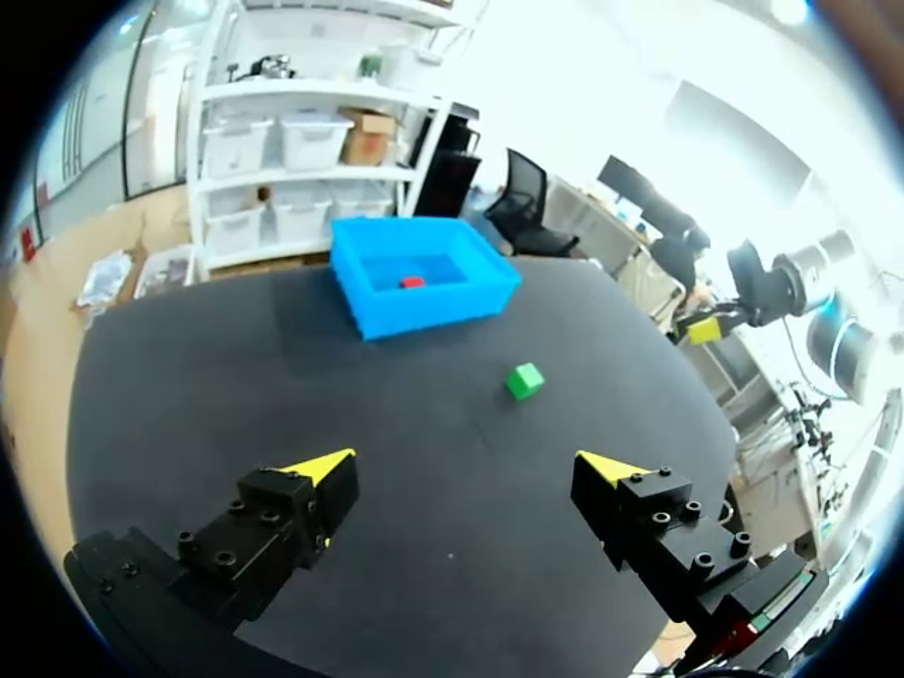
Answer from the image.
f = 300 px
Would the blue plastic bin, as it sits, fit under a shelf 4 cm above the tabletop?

No.

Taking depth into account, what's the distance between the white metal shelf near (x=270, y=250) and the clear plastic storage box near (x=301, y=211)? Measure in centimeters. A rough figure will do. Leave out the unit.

25

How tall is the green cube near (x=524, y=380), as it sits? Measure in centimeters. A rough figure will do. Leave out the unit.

3

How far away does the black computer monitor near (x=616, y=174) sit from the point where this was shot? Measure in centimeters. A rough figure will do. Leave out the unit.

249

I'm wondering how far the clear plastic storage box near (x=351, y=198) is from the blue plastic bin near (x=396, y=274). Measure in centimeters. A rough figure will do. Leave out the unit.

124

